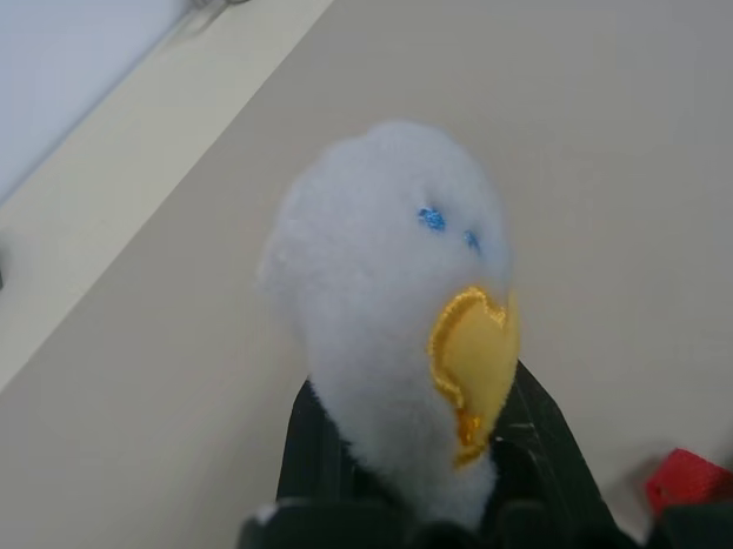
Between point <472, 456> and point <84, 327>, the one closer to the camera is point <472, 456>.
Looking through the camera, point <680, 484> is about 120 millimeters away.
In the real scene, the white-and-yellow plush charm at <391, 312> and point <680, 484> are separated by 111 millimeters, point to point.
From where the picture was taken, the white-and-yellow plush charm at <391, 312> is about 61 millimeters away.
The vector from point <84, 327> to point <307, 263> has a length of 288 millimeters.
The distance from the camera to point <512, 461> comes out to 61 millimeters.
